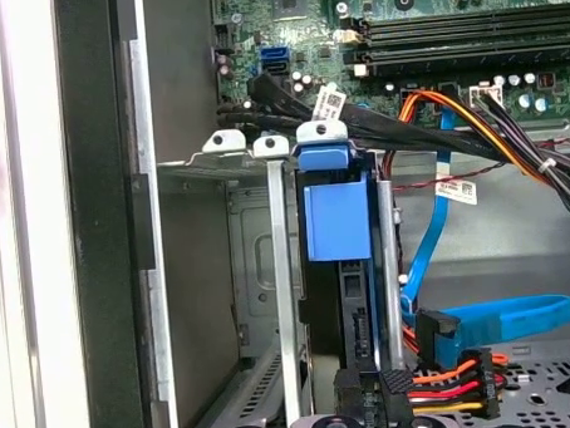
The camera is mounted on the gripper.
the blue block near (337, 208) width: 0.8 in
